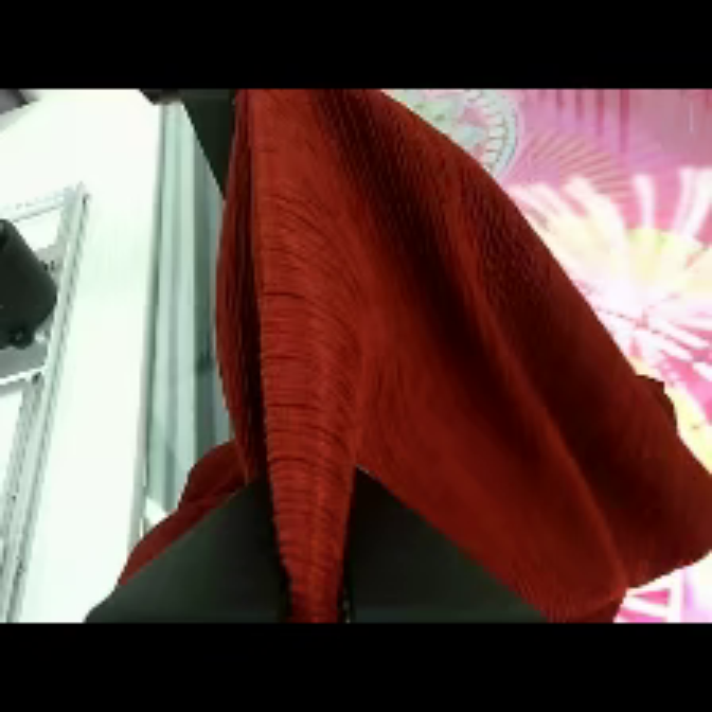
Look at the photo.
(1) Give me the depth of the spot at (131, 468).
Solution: ~21.0 in
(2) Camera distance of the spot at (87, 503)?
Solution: ~20.8 in
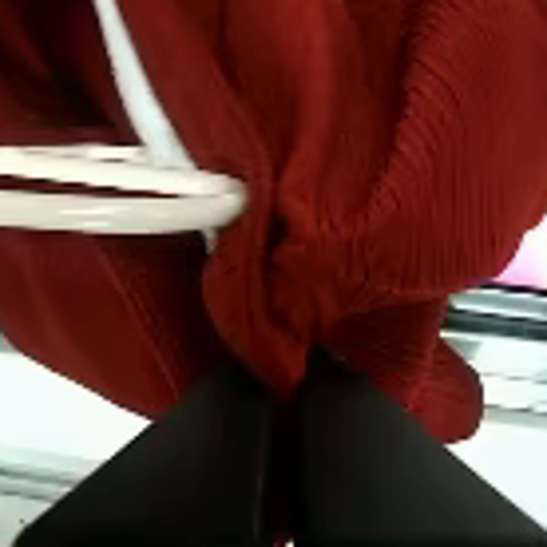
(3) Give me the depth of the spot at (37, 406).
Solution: ~20.6 in
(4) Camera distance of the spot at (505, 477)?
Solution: ~18.6 in
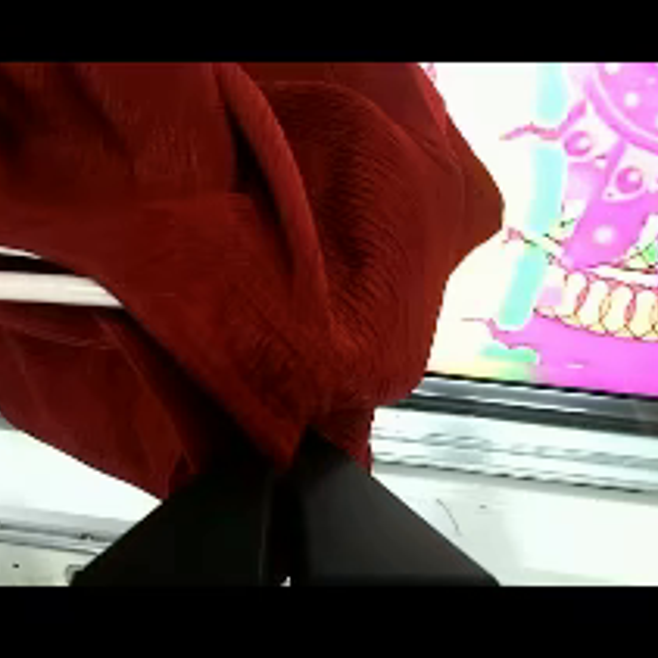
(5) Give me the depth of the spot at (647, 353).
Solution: ~17.9 in
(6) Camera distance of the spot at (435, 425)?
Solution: ~18.6 in
